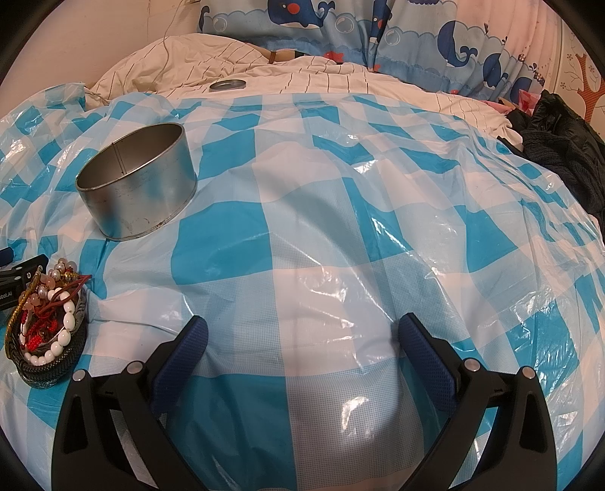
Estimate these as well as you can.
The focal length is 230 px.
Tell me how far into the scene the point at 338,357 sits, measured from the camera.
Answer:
95 millimetres.
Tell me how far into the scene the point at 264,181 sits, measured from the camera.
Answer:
148 millimetres.
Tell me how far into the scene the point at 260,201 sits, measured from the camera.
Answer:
141 millimetres.
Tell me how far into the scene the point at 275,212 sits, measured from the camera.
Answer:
133 millimetres.
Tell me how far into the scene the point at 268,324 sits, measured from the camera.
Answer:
103 millimetres.
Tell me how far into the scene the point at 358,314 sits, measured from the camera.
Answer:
105 millimetres.
